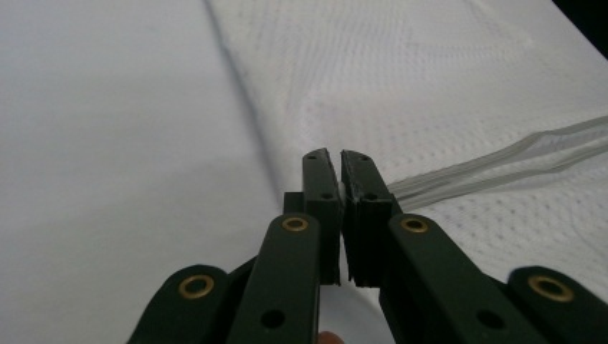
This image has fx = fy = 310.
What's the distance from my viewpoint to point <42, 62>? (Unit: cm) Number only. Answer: 12.3
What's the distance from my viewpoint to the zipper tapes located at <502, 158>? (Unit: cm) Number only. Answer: 21.3
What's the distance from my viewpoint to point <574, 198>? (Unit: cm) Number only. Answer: 22.4
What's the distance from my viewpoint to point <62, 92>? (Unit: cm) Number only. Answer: 12.0
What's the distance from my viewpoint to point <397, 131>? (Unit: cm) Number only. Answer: 18.8
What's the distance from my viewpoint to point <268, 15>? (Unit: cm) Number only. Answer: 18.4
